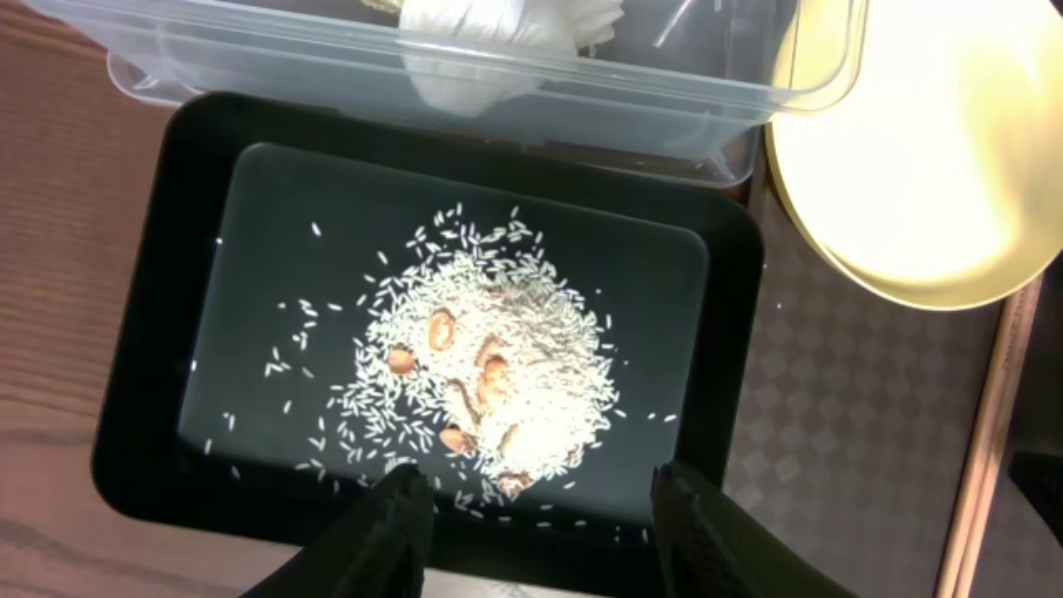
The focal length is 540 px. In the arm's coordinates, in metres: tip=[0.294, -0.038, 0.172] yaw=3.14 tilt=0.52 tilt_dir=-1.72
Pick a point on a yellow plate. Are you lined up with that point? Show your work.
Yellow plate: pixel (917, 171)
Where the gripper would land: (502, 386)
Error right in the picture ~ 0.221 m
Error up in the picture ~ 0.115 m
Picture right, in the arm's axes = (cos(yaw), sin(yaw)) = (cos(3.14), sin(3.14)) = (-1.000, 0.002)
Picture up, in the arm's axes = (-sin(yaw), cos(yaw)) = (-0.002, -1.000)
Move = error right * picture right + error up * picture up = 0.221 * (-1.000, 0.002) + 0.115 * (-0.002, -1.000) = (-0.221, -0.115) m
New position = tip + move = (0.294, -0.038) + (-0.221, -0.115) = (0.073, -0.153) m
Distance to move = sqrt((-0.221)**2 + (-0.115)**2) = 0.249 m
Lined up (within 0.02 m)? 0.249 >= 0.02, so no
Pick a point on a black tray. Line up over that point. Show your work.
Black tray: pixel (271, 166)
Where the gripper would land: (502, 386)
Error right in the picture ~ -0.118 m
Error up in the picture ~ 0.108 m
Picture right, in the arm's axes = (cos(yaw), sin(yaw)) = (cos(3.14), sin(3.14)) = (-1.000, 0.002)
Picture up, in the arm's axes = (-sin(yaw), cos(yaw)) = (-0.002, -1.000)
Move = error right * picture right + error up * picture up = -0.118 * (-1.000, 0.002) + 0.108 * (-0.002, -1.000) = (0.118, -0.108) m
New position = tip + move = (0.294, -0.038) + (0.118, -0.108) = (0.412, -0.146) m
Distance to move = sqrt(0.118**2 + (-0.108)**2) = 0.160 m
Lined up before moving (within 0.02 m)? 0.160 >= 0.02, so no
